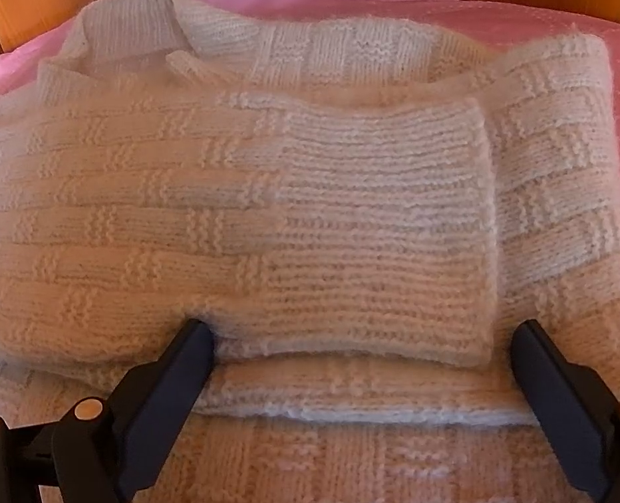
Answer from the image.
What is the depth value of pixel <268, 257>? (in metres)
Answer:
0.112 metres.
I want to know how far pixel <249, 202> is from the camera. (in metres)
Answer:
0.117 metres.
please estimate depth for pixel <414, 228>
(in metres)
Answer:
0.113 metres.
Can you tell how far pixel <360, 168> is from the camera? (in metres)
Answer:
0.121 metres.
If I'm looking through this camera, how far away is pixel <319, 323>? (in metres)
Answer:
0.103 metres.
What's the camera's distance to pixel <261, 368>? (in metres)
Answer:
0.101 metres.
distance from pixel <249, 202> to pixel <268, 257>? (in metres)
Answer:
0.017 metres.
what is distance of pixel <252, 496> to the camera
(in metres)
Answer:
0.084 metres.
